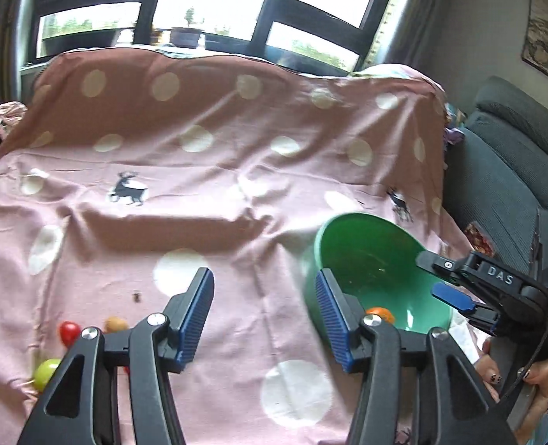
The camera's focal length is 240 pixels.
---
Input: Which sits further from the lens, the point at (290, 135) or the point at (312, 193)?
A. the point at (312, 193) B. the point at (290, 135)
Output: B
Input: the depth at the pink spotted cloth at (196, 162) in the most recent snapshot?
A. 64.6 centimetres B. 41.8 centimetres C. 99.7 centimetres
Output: B
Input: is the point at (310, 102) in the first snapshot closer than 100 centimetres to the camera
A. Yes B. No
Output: A
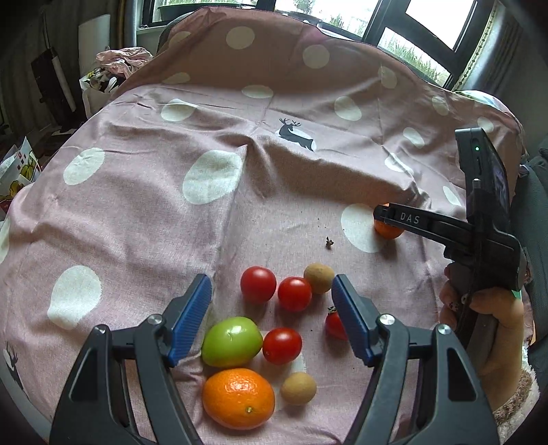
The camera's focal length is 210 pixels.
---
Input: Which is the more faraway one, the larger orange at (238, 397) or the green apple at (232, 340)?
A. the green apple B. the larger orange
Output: A
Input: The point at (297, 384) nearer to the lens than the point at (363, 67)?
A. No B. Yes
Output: B
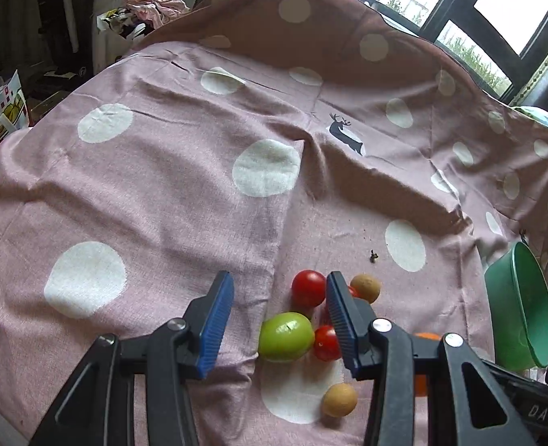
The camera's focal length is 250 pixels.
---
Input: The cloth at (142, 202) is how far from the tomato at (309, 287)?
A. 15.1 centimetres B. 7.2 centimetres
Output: A
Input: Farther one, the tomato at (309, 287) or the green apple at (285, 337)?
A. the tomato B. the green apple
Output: A
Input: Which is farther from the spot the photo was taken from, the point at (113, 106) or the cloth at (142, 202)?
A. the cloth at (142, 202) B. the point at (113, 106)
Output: B
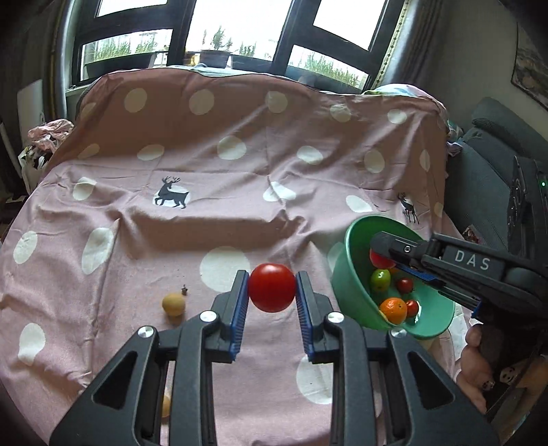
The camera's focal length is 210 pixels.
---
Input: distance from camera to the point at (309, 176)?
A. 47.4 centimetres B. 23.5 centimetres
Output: A
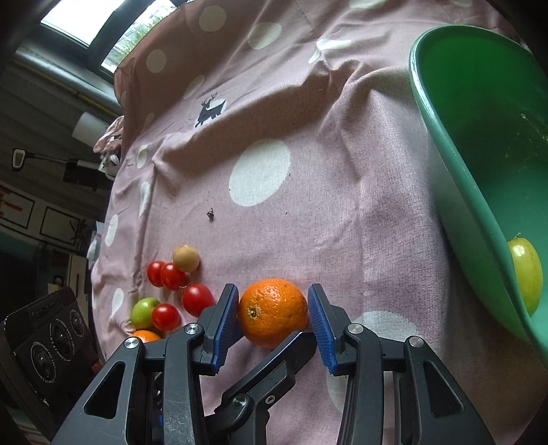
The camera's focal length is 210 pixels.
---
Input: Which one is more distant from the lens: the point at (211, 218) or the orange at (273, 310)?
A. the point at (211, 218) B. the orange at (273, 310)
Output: A
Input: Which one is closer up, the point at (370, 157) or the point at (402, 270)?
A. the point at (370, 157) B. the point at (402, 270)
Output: B
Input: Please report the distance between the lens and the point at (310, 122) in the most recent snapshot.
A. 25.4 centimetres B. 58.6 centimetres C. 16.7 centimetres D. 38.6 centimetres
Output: C
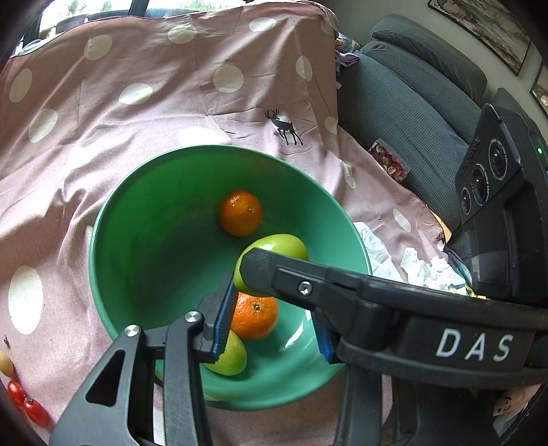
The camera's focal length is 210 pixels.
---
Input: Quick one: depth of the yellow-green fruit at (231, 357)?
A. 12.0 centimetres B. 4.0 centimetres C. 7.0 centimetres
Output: A
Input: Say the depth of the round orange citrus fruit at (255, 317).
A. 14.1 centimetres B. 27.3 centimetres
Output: A
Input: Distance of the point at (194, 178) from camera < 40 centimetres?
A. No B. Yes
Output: B
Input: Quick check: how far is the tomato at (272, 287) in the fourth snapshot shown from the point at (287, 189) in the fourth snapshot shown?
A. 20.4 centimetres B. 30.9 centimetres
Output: B
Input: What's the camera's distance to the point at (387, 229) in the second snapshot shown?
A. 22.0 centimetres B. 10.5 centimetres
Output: A
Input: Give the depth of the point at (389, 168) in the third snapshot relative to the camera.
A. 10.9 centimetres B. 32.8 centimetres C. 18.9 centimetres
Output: B
